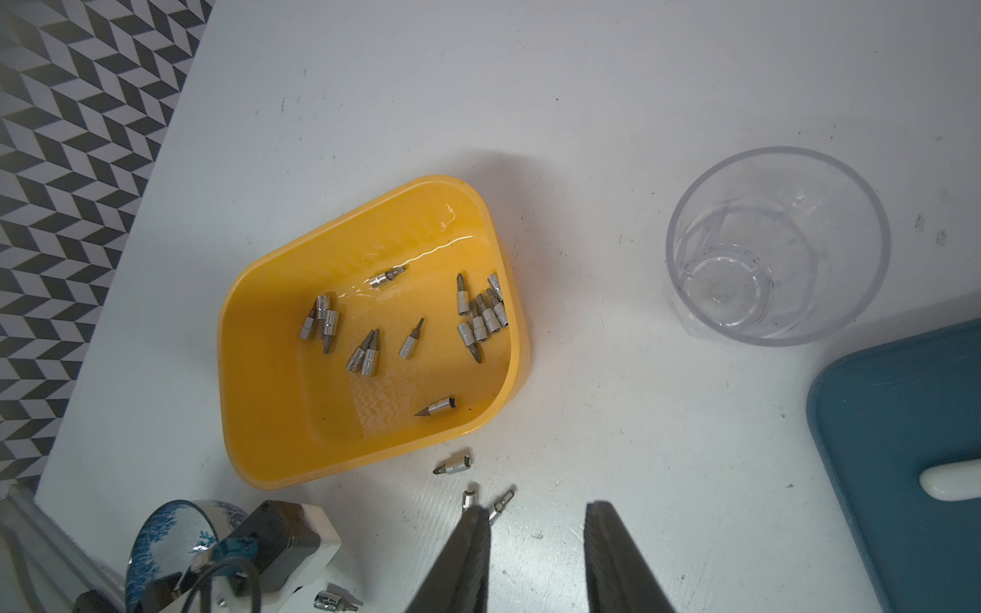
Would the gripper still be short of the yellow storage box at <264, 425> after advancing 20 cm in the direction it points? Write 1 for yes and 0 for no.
0
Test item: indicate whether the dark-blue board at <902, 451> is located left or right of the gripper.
right
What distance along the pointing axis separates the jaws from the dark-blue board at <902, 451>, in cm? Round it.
8
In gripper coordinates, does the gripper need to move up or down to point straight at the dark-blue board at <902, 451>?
down
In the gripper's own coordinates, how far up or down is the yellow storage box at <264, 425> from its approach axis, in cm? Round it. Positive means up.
-11
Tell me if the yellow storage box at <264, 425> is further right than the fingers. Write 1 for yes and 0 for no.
0
